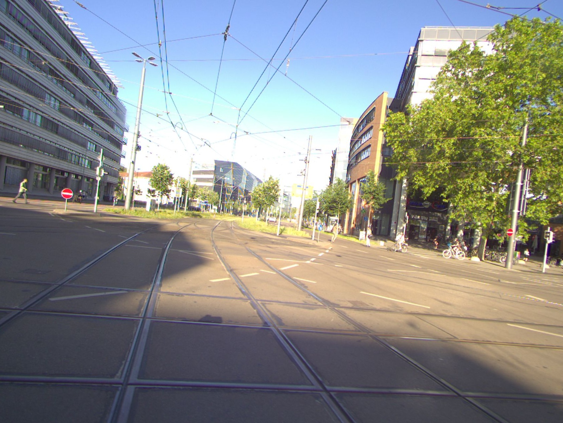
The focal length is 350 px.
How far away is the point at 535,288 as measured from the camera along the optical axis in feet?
45.7

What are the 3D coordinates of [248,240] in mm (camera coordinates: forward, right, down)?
(19094, -1825, 1553)

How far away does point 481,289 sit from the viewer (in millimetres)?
11325

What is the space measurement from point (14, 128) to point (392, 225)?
52196mm

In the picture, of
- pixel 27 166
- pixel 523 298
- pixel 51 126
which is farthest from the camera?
pixel 51 126

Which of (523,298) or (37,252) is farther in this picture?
(523,298)

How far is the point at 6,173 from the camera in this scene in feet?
139

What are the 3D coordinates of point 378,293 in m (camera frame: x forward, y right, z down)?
(7.90, 2.21, 1.81)

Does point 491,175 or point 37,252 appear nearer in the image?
point 37,252

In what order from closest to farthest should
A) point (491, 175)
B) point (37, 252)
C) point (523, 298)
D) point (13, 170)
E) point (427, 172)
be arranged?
point (37, 252) < point (523, 298) < point (491, 175) < point (427, 172) < point (13, 170)

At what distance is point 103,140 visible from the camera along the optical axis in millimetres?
71572

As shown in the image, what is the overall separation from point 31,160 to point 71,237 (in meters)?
43.8

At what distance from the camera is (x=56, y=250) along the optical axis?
26.8 feet

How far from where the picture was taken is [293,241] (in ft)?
75.3

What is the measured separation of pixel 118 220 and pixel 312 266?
15448 mm

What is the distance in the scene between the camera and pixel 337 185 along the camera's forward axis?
50.5 m

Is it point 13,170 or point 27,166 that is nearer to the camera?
point 13,170

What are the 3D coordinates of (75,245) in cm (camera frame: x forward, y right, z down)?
(940, -562, 88)

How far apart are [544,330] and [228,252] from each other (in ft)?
29.4

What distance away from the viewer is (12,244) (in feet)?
26.6

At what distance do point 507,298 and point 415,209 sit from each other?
52628 millimetres

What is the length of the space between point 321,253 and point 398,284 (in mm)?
7049

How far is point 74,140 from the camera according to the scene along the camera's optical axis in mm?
57604
